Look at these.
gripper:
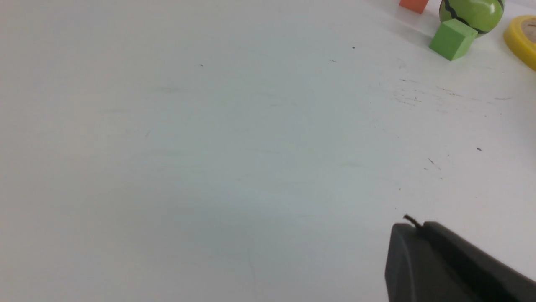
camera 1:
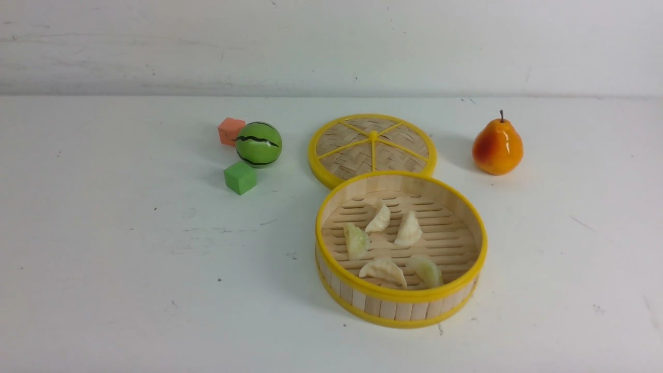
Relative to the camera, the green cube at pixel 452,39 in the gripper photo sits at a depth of 45.3cm.
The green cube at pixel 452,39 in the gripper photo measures 4.6cm across.
